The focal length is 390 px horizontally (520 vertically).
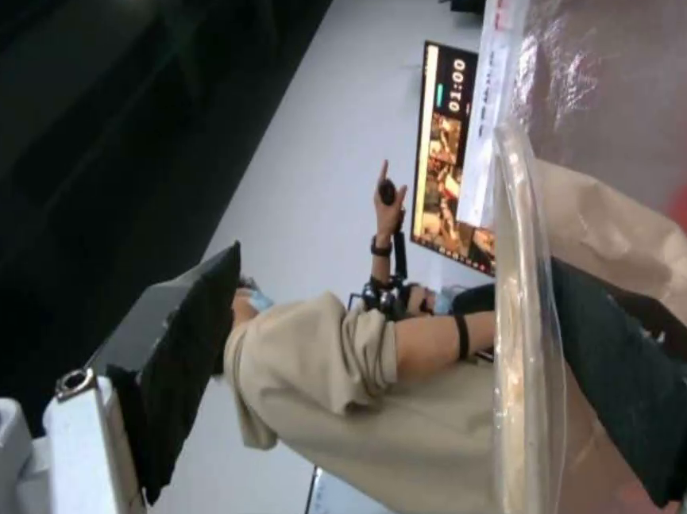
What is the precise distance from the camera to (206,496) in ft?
9.01

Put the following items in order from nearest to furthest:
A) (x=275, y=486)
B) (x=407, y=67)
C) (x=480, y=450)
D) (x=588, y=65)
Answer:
(x=588, y=65)
(x=480, y=450)
(x=275, y=486)
(x=407, y=67)

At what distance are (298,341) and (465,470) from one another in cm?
39.6

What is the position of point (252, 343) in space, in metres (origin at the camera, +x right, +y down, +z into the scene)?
(-0.201, 0.146, 0.873)

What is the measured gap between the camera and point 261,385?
2.878 feet

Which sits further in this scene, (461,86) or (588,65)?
(461,86)

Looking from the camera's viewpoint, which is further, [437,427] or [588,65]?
[437,427]

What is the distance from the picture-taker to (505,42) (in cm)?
30.0

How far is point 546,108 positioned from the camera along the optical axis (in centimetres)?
29.7

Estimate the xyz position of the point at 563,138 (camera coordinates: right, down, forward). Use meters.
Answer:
(0.171, -0.069, 0.293)

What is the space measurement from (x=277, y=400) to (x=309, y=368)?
12.1 centimetres

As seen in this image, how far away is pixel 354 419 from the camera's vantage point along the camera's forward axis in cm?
82.5

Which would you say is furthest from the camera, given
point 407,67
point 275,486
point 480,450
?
point 407,67

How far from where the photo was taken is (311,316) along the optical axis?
0.83m

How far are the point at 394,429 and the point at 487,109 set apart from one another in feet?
1.99

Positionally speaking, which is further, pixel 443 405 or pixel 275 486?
pixel 275 486

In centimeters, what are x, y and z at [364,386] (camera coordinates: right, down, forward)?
(4.3, 19.6, 77.6)

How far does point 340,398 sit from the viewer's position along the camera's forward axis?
2.540 ft

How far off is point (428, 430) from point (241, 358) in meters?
0.45

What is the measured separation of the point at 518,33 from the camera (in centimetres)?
29.4

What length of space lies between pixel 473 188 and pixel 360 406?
57.5cm

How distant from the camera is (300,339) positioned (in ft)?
2.69

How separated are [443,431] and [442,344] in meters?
0.13
